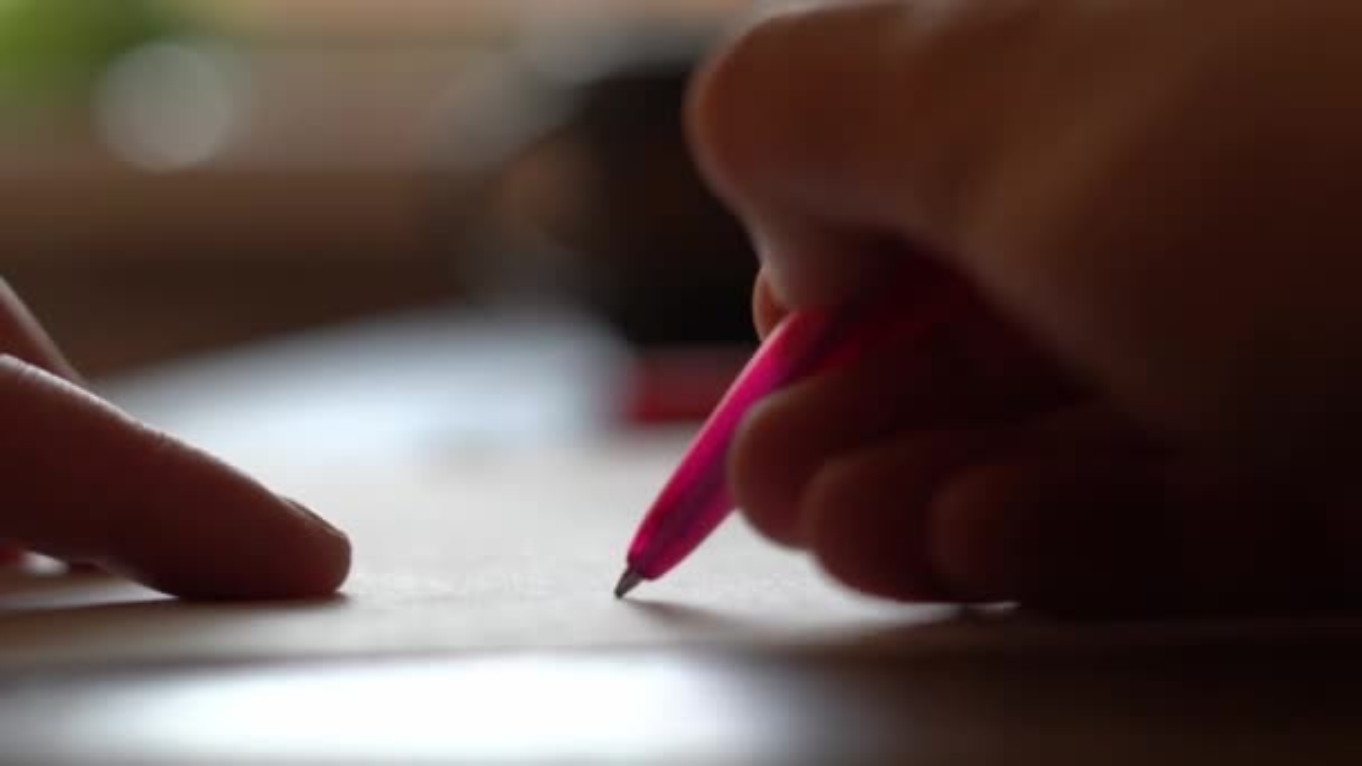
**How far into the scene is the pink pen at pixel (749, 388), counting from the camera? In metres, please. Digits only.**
0.391

